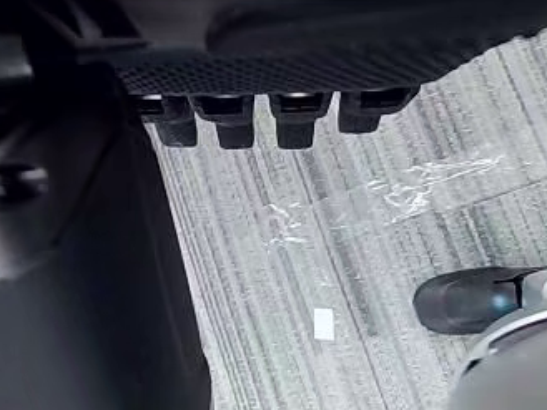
Operator: Pick the nearer of the spot at 34,309 and the spot at 270,198. Answer in a sentence.
Robot: Looking at the spot at 34,309 and the spot at 270,198, what sits nearer the lens is the spot at 34,309.
Operator: how far away is the spot at 363,12 from the camera in this shot
Answer in a sentence.
Robot: The camera is separated from the spot at 363,12 by 53 millimeters.
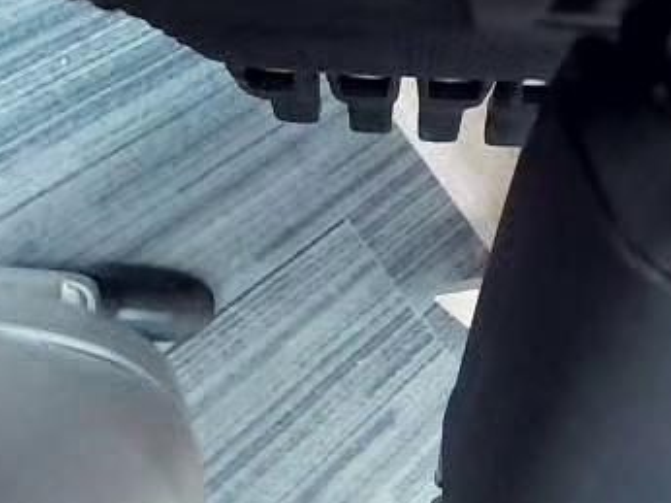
Operator: Pick the nearer of the spot at 458,167 and the spot at 297,20. Answer in a sentence.
Robot: Looking at the spot at 458,167 and the spot at 297,20, what sits nearer the lens is the spot at 297,20.
Operator: how far away is the spot at 361,183 from the camera in this shot
Answer in a sentence.
Robot: The camera is separated from the spot at 361,183 by 628 millimeters.
